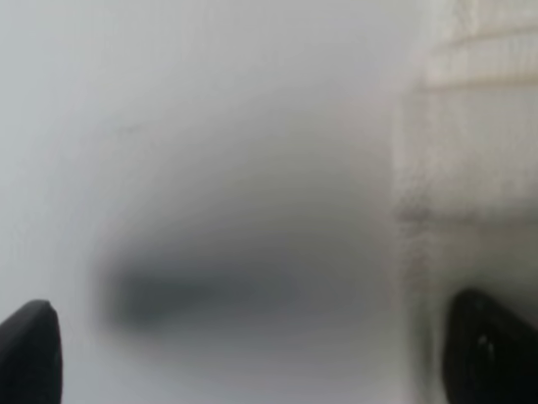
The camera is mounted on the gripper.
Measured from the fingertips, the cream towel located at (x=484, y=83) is 0.07m away.
